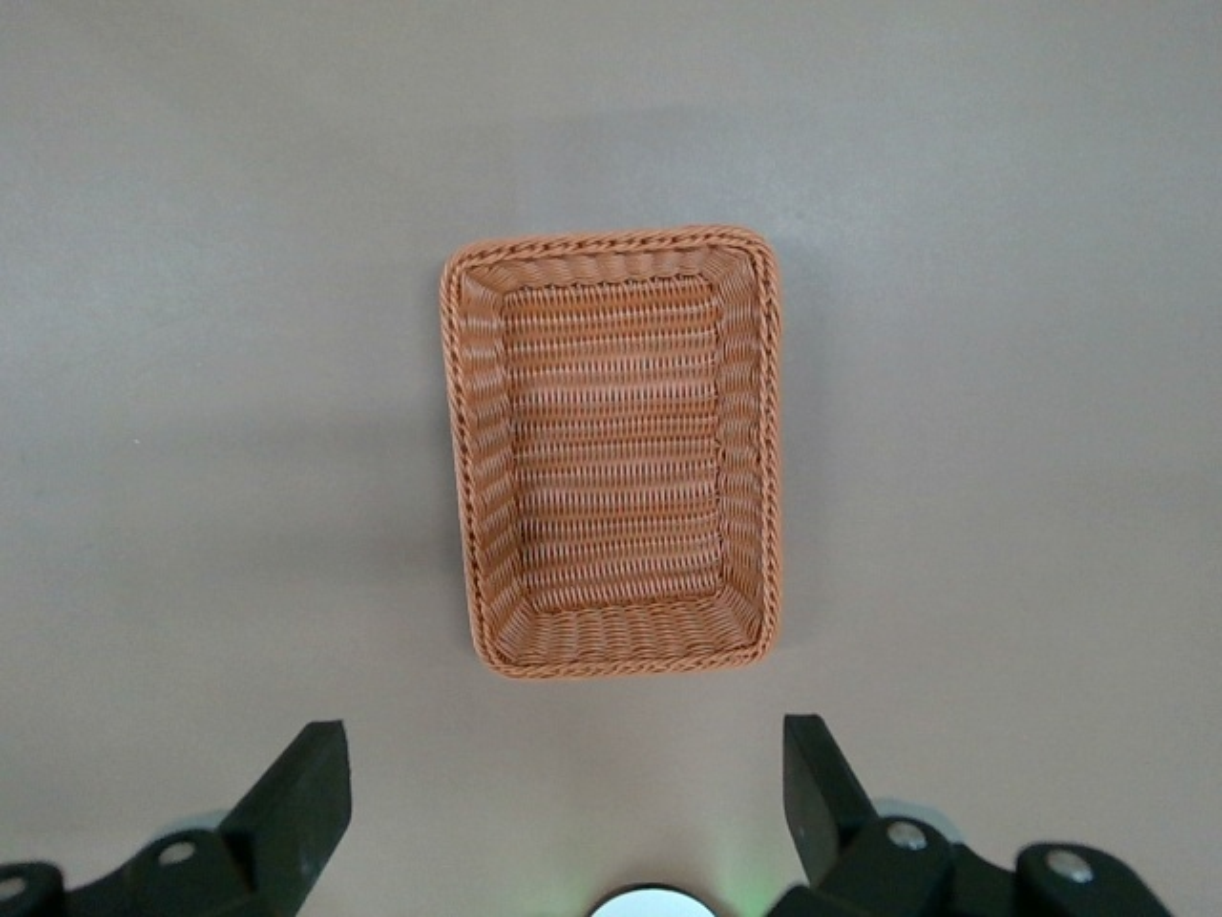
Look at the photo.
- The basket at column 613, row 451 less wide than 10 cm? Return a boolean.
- false
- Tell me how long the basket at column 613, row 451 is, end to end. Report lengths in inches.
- about 13.4 in
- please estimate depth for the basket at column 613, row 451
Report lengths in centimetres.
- about 61.2 cm
